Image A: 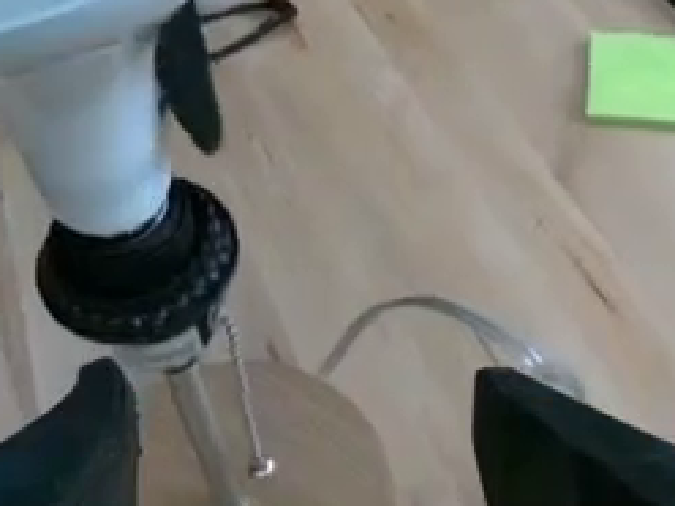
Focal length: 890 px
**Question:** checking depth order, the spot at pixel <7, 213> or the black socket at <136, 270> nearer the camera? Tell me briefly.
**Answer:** I'd say the black socket at <136, 270>.

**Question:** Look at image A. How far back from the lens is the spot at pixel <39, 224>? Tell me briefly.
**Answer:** Looks like 51.1 centimetres.

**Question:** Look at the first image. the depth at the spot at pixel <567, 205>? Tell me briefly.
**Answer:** The camera is 49.9 centimetres from the spot at pixel <567, 205>.

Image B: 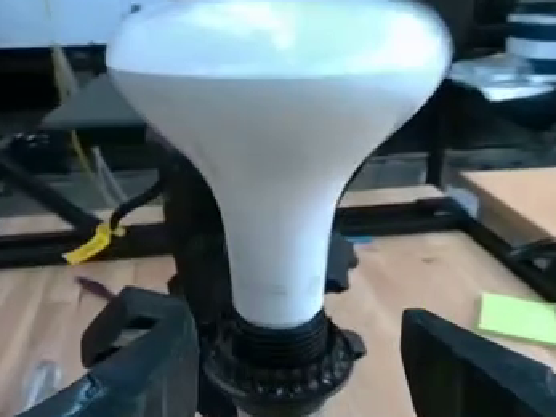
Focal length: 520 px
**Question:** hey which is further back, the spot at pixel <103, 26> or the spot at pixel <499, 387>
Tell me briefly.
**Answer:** The spot at pixel <103, 26> is more distant.

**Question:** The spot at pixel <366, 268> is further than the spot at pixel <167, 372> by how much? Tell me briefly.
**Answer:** Estimated 58.9 centimetres.

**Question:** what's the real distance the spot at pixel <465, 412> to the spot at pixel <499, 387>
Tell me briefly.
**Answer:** The distance is about 1.1 centimetres.

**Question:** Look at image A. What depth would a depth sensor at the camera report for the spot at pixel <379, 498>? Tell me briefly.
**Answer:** 36.5 centimetres from the camera.

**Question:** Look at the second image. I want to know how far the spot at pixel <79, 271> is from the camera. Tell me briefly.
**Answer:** Close to 66.7 centimetres.

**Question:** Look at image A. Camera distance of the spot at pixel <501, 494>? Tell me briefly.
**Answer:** Somewhere near 10.0 centimetres.

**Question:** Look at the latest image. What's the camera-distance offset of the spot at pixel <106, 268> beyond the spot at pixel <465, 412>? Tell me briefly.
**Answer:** Approximately 59.0 centimetres.

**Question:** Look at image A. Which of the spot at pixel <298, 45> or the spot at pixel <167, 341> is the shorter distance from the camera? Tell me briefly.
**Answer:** The spot at pixel <167, 341>, I think.

